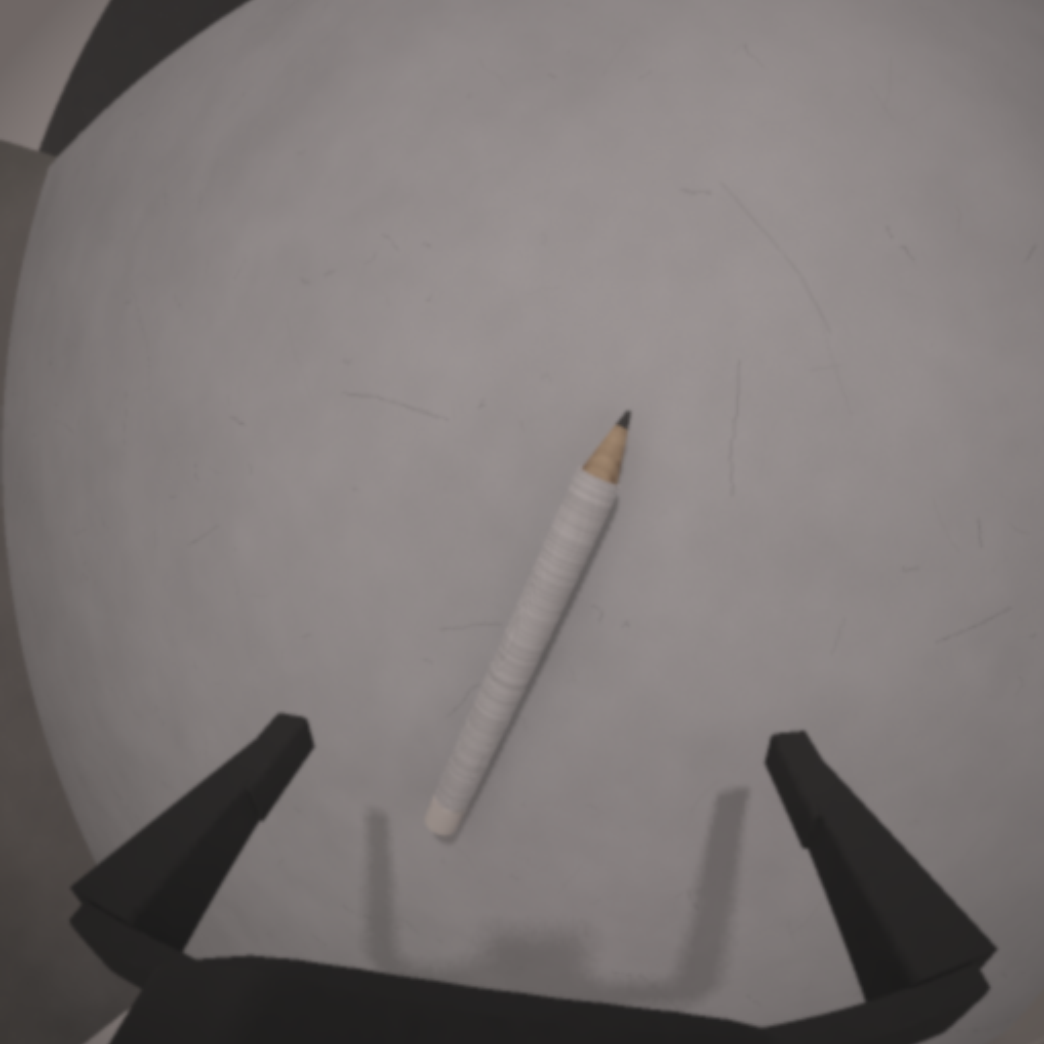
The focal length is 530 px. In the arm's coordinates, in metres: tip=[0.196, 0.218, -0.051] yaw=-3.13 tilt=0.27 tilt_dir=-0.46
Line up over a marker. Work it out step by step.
Marker: at (530, 626)
Spot straight below the gripper: (576, 684)
Error right in the picture ≈ -0.010 m
Error up in the picture ≈ 0.020 m
Picture right, in the arm's axes = (cos(yaw), sin(yaw)) = (cos(-3.13), sin(-3.13)) = (-1.000, -0.012)
Picture up, in the arm's axes = (-sin(yaw), cos(yaw)) = (0.012, -1.000)
Move = error right * picture right + error up * picture up = -0.010 * (-1.000, -0.012) + 0.020 * (0.012, -1.000) = (0.010, -0.020) m
New position = tip + move = (0.196, 0.218) + (0.010, -0.020) = (0.206, 0.198) m
Length of the move = sqrt(0.010^2 + (-0.020)^2) = 0.022 m
Lined up before the move (within 0.02 m)? 0.022 >= 0.02, so no
